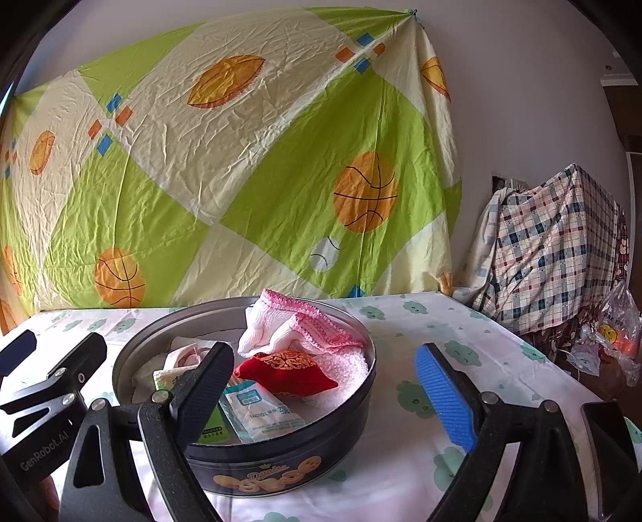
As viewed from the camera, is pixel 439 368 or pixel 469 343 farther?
pixel 469 343

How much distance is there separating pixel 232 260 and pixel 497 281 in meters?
0.620

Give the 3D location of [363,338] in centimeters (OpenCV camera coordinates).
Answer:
(3.9, 6.1, 23.4)

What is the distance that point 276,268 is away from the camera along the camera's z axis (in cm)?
48.7

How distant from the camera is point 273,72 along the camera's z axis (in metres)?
0.349

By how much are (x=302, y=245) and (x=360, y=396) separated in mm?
359

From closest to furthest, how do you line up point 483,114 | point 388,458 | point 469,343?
1. point 388,458
2. point 469,343
3. point 483,114

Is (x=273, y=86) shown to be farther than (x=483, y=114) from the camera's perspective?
No

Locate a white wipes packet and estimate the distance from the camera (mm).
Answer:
(257, 413), 156 mm

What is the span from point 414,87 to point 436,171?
208 millimetres

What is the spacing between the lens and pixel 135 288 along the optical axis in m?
0.420

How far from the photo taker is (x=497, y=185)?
53.4 centimetres

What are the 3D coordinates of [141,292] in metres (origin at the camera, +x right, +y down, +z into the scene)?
(-0.398, 0.034, 0.429)

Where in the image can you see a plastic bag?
[618,333]

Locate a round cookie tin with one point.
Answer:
[280, 465]

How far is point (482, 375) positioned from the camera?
0.244 meters

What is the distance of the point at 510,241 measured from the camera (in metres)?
0.474

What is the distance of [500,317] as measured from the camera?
488 mm

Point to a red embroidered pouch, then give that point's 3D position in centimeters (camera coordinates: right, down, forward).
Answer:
(289, 371), at (-2.8, 7.8, 19.2)

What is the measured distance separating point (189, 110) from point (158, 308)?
412 millimetres

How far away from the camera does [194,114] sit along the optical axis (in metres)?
0.342
